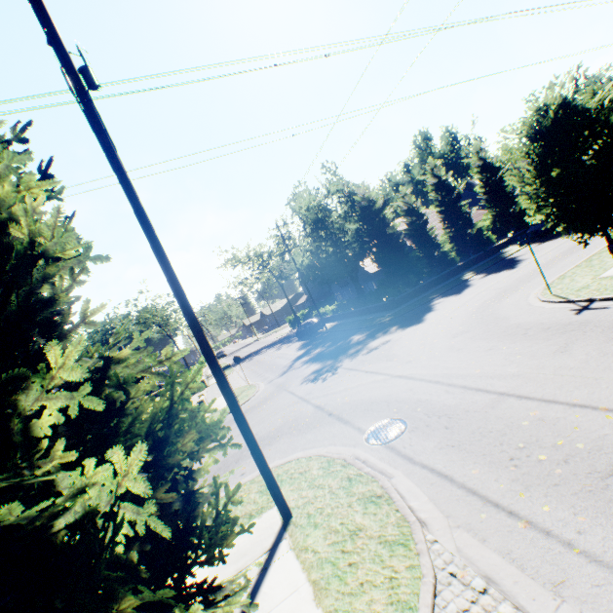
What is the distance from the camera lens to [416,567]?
4092 mm

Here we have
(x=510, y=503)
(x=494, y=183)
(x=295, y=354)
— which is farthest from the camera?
(x=494, y=183)

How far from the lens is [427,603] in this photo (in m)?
3.63

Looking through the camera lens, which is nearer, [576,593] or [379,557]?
[576,593]

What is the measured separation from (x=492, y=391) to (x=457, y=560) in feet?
14.5

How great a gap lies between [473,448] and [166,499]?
17.5ft

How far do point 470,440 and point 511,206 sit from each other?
33299 millimetres

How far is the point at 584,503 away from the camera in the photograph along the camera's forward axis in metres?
3.99

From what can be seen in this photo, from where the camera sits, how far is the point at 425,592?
3760 millimetres

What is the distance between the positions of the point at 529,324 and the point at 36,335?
487 inches

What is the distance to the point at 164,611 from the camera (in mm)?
2978

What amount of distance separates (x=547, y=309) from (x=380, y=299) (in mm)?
16722

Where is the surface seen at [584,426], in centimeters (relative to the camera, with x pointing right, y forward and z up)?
(461, 517, -199)

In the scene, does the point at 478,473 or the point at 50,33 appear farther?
the point at 50,33

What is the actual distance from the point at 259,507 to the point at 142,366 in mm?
4704

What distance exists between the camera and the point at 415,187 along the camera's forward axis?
7786 cm

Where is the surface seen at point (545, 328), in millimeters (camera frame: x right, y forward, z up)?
(7173, 9366, -674)

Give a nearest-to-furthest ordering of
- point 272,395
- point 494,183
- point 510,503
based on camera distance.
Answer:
point 510,503, point 272,395, point 494,183

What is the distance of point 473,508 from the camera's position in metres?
4.65

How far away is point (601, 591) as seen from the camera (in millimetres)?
3104

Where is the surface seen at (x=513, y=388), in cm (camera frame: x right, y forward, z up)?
(475, 717, -188)

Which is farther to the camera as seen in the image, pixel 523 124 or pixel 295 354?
pixel 295 354

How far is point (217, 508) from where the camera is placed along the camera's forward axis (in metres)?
3.40
